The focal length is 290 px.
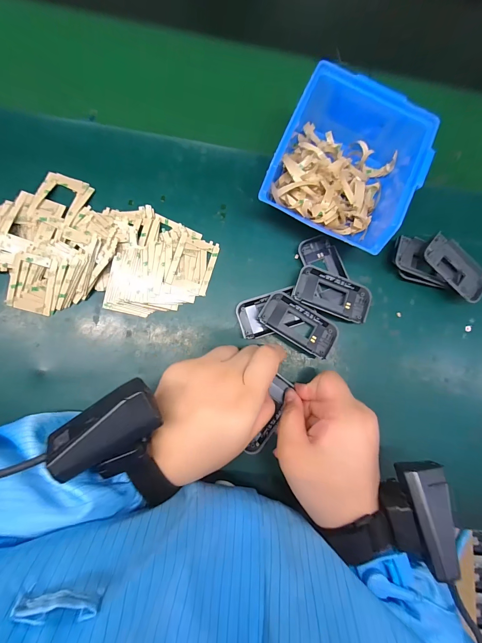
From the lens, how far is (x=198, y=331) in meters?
0.283

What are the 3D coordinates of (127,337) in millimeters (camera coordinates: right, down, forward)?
(-107, 15, 275)

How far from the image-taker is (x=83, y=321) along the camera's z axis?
0.900 feet

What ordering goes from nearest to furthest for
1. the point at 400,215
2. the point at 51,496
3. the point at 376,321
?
1. the point at 51,496
2. the point at 400,215
3. the point at 376,321

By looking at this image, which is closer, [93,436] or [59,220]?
[93,436]

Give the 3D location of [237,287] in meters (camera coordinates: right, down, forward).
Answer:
(-0.004, -0.034, 0.291)

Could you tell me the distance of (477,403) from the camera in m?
0.306

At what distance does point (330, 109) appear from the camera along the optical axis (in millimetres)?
294

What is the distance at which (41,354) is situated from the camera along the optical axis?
0.267 metres

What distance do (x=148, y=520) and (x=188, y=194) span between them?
27.5 cm

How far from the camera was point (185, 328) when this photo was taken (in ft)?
0.927

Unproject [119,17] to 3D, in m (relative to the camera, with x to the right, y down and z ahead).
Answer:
(-0.423, -1.058, 1.018)

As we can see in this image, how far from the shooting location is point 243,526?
0.211 m

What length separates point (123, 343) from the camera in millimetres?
274

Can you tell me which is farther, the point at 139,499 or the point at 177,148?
the point at 177,148

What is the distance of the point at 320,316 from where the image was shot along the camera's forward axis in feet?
0.935

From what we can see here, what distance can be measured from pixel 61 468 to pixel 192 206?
0.799 ft

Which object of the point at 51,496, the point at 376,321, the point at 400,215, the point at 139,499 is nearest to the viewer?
the point at 51,496

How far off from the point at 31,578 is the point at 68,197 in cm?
28.6

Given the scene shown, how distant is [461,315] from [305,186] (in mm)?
215

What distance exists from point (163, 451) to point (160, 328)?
0.372ft

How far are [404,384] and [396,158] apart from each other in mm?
234

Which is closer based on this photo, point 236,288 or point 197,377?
point 197,377
